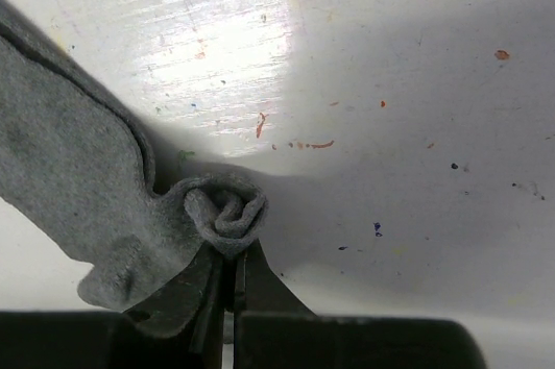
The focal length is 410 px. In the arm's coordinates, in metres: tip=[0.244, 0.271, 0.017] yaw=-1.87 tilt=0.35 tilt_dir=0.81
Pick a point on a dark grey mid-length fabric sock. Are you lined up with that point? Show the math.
Dark grey mid-length fabric sock: pixel (3, 105)
Spot straight below the gripper: (241, 227)
Error right in the picture ≈ -0.088 m
Error up in the picture ≈ 0.039 m
Picture right, in the arm's axes = (cos(yaw), sin(yaw)) = (cos(-1.87), sin(-1.87)) = (-0.295, -0.956)
Picture up, in the arm's axes = (-sin(yaw), cos(yaw)) = (0.956, -0.295)
Move = error right × picture right + error up × picture up = -0.088 × (-0.295, -0.956) + 0.039 × (0.956, -0.295) = (0.063, 0.073) m
Target = tip + move = (0.244, 0.271) + (0.063, 0.073) = (0.307, 0.344) m
Distance to move = √(0.063² + 0.073²) = 0.096 m
Lined up (within 0.02 m)? 0.096 ≥ 0.02, so no
